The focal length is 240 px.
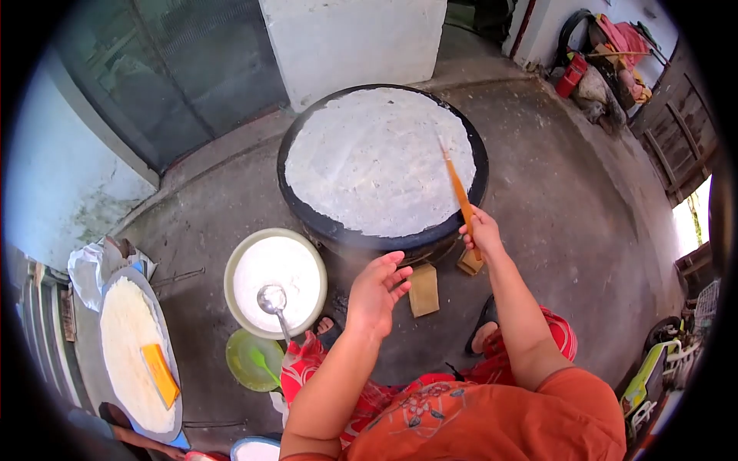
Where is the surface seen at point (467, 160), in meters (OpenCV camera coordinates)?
(0.280, -0.163, 0.610)

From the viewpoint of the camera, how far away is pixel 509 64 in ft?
4.370

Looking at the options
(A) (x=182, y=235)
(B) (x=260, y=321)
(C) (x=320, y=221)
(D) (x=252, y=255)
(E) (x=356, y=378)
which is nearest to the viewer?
(E) (x=356, y=378)

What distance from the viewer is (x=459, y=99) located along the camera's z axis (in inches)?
45.21

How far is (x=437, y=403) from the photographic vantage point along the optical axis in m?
0.259

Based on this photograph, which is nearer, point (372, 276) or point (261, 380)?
point (372, 276)

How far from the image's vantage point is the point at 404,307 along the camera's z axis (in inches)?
28.77

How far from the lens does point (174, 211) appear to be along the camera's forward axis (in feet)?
2.934

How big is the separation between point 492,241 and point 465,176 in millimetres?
241

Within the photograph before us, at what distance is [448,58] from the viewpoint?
4.024 ft

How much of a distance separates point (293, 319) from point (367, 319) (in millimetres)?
453

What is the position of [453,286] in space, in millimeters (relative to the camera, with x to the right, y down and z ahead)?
(306, 243, 780)

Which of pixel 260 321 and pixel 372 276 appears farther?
pixel 260 321

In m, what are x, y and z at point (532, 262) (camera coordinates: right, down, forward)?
(0.700, 0.191, 0.816)

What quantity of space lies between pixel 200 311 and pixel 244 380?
34.0 centimetres

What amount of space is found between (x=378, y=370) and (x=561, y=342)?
0.553 metres

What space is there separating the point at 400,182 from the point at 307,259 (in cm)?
35.4

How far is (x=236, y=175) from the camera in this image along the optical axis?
3.115 feet

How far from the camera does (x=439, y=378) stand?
0.390m

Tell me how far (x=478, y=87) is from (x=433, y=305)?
133.4 cm

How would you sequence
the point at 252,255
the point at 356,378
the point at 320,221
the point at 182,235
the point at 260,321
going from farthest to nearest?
the point at 182,235 > the point at 252,255 > the point at 260,321 > the point at 320,221 > the point at 356,378

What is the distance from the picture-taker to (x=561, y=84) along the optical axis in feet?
4.290

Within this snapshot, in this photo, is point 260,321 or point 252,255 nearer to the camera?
point 260,321
